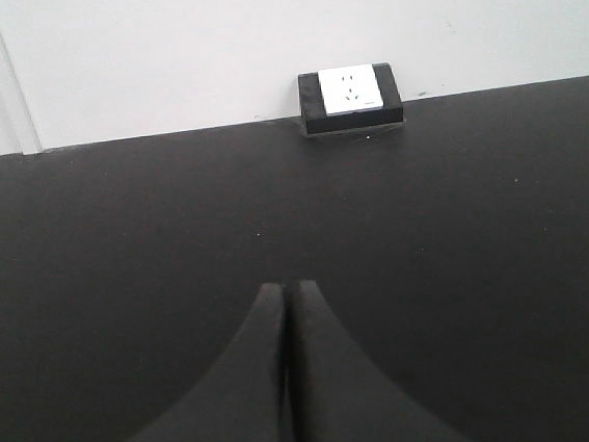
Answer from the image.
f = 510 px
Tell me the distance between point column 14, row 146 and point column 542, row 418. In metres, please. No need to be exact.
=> 0.80 m
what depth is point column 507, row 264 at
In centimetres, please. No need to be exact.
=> 46 cm
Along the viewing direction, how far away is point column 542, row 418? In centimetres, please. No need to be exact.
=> 33 cm
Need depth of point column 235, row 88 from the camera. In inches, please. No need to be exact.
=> 32 in
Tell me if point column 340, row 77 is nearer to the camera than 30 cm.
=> No
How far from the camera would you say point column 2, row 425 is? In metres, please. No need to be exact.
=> 0.36 m
